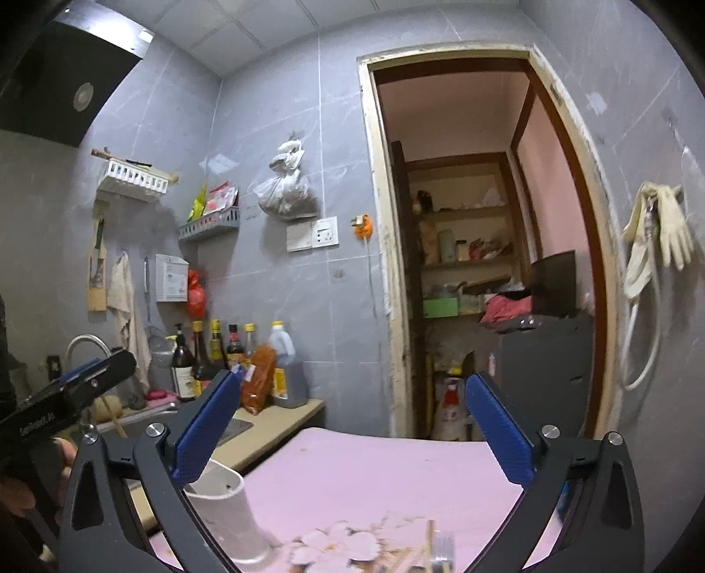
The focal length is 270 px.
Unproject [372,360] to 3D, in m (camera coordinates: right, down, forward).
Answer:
(0.066, 0.189, 0.754)

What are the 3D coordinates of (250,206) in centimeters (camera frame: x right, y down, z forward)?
(-35.7, -31.8, 90.1)

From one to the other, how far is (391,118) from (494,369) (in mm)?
1880

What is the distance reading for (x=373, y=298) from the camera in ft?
2.480

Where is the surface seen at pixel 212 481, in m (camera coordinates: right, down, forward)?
(-0.160, 0.218, 0.231)

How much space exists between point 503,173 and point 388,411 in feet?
6.205

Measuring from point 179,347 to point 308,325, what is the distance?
0.448 meters

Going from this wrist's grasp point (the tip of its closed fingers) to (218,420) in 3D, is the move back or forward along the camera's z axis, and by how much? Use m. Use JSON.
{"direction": "back", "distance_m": 0.046}

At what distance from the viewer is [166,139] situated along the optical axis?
2.568ft

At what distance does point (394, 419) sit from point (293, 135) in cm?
101.0

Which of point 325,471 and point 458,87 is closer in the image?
point 325,471

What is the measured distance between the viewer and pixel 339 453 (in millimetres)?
458

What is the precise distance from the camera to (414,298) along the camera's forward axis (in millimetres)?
1522

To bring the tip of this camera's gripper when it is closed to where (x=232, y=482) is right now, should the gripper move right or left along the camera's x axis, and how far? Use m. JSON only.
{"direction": "left", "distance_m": 0.129}

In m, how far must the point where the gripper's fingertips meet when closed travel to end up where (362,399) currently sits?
0.689

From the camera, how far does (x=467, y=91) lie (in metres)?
1.315

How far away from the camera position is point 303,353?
2.687 feet

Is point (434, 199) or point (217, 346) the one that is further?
point (434, 199)

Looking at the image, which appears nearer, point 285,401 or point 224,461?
point 224,461

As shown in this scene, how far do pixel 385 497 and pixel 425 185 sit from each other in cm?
212.6

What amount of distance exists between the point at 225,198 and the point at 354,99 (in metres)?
0.585

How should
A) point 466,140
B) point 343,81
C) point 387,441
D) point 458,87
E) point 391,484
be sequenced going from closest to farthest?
point 391,484 → point 387,441 → point 343,81 → point 458,87 → point 466,140

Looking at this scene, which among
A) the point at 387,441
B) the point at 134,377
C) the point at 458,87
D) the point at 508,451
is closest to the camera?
the point at 508,451

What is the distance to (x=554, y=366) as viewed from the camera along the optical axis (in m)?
0.868

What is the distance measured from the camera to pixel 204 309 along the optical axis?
91.9cm

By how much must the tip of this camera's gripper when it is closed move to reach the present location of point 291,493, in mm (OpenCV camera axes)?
(-92, 277, 208)

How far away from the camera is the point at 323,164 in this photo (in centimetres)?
80.8
